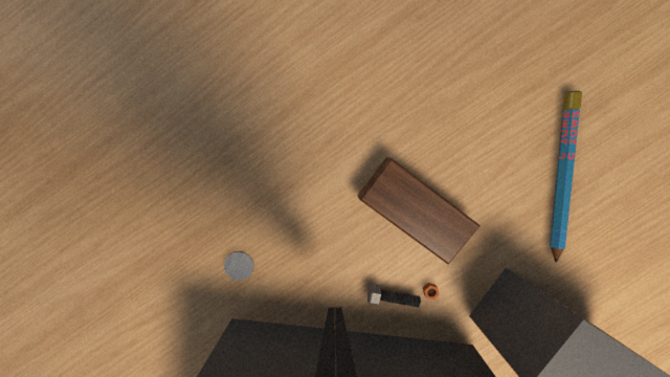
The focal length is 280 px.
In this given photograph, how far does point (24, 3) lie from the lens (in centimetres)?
17.8

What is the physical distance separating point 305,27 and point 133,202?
165 millimetres

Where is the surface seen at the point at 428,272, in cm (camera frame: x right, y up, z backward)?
(6.7, -6.1, -20.3)

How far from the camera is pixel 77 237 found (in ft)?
0.648

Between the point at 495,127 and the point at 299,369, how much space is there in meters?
0.197

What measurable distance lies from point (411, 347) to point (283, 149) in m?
0.165

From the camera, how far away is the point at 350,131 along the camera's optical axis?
0.189 m

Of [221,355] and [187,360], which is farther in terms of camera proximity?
[187,360]

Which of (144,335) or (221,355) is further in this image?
(144,335)

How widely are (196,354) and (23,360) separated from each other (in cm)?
12.8

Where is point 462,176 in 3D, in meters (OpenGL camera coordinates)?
(0.087, 0.008, -0.194)

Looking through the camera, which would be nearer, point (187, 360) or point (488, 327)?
point (488, 327)

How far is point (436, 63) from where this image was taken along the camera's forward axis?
18.4 centimetres

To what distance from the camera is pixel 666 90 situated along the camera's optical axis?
0.615 ft

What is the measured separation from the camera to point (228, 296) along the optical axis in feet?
0.670

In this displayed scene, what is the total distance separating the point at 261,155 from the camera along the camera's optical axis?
0.627ft

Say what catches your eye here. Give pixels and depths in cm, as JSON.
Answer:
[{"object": "nut", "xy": [433, 293], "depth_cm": 20.2}, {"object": "block", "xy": [551, 335], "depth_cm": 14.9}, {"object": "coin", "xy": [239, 265], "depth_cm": 19.9}, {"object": "pencil", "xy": [564, 172], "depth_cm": 18.6}, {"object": "bolt", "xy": [392, 296], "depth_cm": 19.5}]

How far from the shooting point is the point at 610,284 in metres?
0.205
